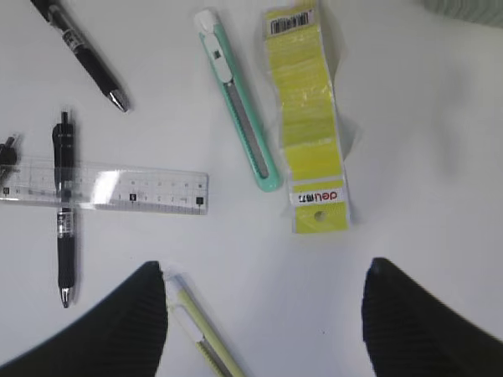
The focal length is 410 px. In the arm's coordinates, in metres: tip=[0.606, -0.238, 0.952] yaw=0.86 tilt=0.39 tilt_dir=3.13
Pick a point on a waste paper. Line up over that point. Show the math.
Waste paper: pixel (307, 117)
Where the gripper would land: (317, 193)
Gap right in the picture ≈ -0.008 m
Gap up in the picture ≈ 0.050 m
Picture right, in the arm's axes = (cos(yaw), sin(yaw)) = (cos(0.86), sin(0.86)) = (0.652, 0.758)
Picture up, in the arm's axes = (-sin(yaw), cos(yaw)) = (-0.758, 0.652)
Move = gap right × picture right + gap up × picture up = -0.008 × (0.652, 0.758) + 0.050 × (-0.758, 0.652) = (-0.043, 0.027) m
Goal = tip + move = (0.606, -0.238) + (-0.043, 0.027) = (0.563, -0.211) m
Length of the move = √((-0.043)² + 0.027²) = 0.051 m
Already lined up (within 0.02 m)? 0.051 ≥ 0.02, so no
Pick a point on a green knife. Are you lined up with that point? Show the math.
Green knife: pixel (239, 108)
Where the gripper would land: (317, 193)
Gap right in the picture ≈ -0.054 m
Gap up in the picture ≈ 0.057 m
Picture right, in the arm's axes = (cos(yaw), sin(yaw)) = (cos(0.86), sin(0.86)) = (0.652, 0.758)
Picture up, in the arm's axes = (-sin(yaw), cos(yaw)) = (-0.758, 0.652)
Move = gap right × picture right + gap up × picture up = -0.054 × (0.652, 0.758) + 0.057 × (-0.758, 0.652) = (-0.078, -0.004) m
Goal = tip + move = (0.606, -0.238) + (-0.078, -0.004) = (0.528, -0.242) m
Length of the move = √((-0.078)² + (-0.004)²) = 0.078 m
Lined up (within 0.02 m)? 0.078 ≥ 0.02, so no
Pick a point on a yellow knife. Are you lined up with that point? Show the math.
Yellow knife: pixel (210, 343)
Where the gripper would land: (317, 193)
Gap right in the picture ≈ -0.072 m
Gap up in the picture ≈ -0.106 m
Picture right, in the arm's axes = (cos(yaw), sin(yaw)) = (cos(0.86), sin(0.86)) = (0.652, 0.758)
Picture up, in the arm's axes = (-sin(yaw), cos(yaw)) = (-0.758, 0.652)
Move = gap right × picture right + gap up × picture up = -0.072 × (0.652, 0.758) + (-0.106) × (-0.758, 0.652) = (0.033, -0.124) m
Goal = tip + move = (0.606, -0.238) + (0.033, -0.124) = (0.639, -0.362) m
Length of the move = √(0.033² + (-0.124)²) = 0.128 m
Lined up (within 0.02 m)? 0.128 ≥ 0.02, so no
